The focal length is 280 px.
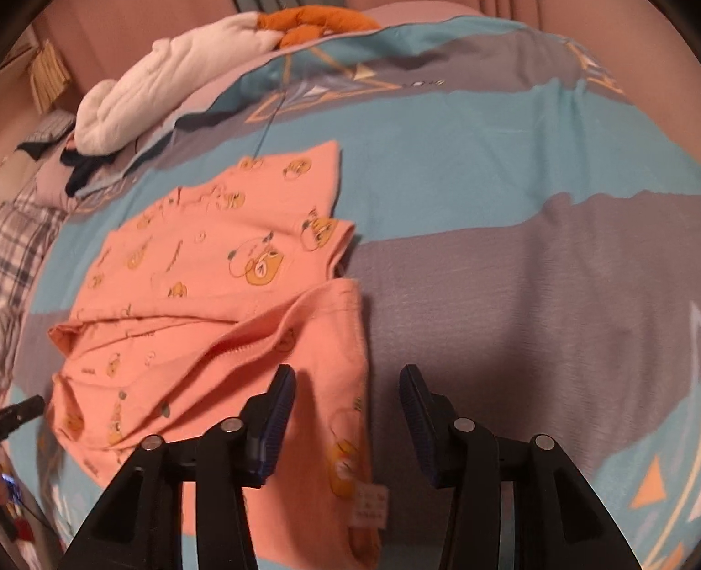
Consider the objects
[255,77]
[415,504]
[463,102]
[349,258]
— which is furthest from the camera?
[255,77]

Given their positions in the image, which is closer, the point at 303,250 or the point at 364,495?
the point at 364,495

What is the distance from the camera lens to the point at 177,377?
143 mm

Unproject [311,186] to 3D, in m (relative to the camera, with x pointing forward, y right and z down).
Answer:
(0.212, -0.030, -0.078)

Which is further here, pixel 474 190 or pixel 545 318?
pixel 474 190

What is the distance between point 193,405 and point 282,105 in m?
0.431

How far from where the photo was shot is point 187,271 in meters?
0.195

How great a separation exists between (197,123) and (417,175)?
463mm

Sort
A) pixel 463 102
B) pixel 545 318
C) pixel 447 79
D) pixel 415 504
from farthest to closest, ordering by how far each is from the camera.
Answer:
pixel 447 79 → pixel 463 102 → pixel 545 318 → pixel 415 504

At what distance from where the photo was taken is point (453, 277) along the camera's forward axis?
148 millimetres

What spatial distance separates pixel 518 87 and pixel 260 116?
385 mm

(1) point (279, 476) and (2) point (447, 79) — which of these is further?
(2) point (447, 79)

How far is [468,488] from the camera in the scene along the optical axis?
0.162ft

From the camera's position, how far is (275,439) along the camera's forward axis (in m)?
0.077

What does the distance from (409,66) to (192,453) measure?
0.535m

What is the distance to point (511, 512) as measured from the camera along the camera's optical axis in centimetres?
7.4

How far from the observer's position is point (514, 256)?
14.3 centimetres

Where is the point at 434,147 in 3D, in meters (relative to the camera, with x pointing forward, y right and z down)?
(0.221, 0.073, -0.121)

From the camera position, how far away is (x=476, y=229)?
0.162m

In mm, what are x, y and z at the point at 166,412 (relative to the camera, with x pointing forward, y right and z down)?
(139, -118, 79)

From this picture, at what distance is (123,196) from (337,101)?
434 mm

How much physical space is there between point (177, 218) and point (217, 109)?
295 millimetres

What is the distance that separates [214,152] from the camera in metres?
0.343
